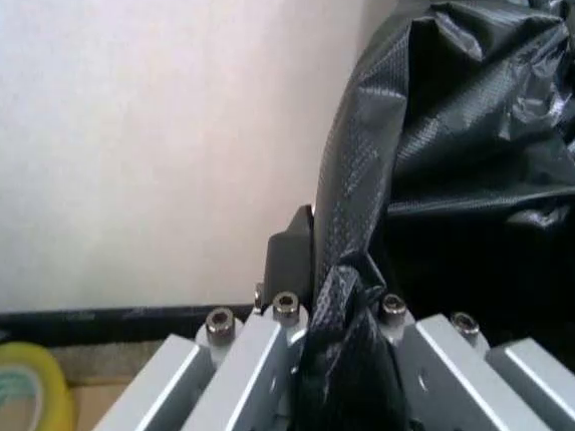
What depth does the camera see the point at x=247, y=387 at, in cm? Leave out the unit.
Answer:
6.7
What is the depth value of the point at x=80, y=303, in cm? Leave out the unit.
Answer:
42.3
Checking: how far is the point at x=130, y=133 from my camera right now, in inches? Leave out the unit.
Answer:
12.7
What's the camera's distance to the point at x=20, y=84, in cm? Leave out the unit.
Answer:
28.2
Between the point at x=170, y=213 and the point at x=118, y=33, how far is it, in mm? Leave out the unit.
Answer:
155
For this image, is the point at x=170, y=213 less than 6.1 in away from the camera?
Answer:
No.
